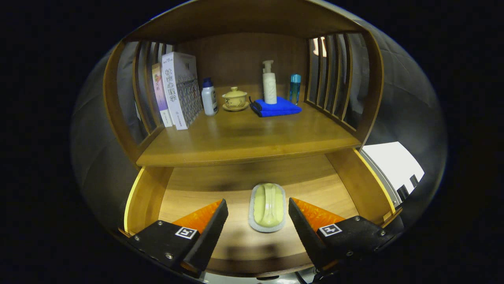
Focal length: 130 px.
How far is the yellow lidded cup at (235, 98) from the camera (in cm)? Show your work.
Real span ~ 6.8 cm
Endpoints: (223, 99), (246, 98)
Span in the image = sqrt((246 - 223)**2 + (99 - 98)**2) = 23 px
Distance from the camera = focal length * real span / span in the image = 130 * 6.8 / 23 = 38.4 cm
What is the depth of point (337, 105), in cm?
30.9
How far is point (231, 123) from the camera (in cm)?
32.6
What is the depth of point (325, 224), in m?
0.073
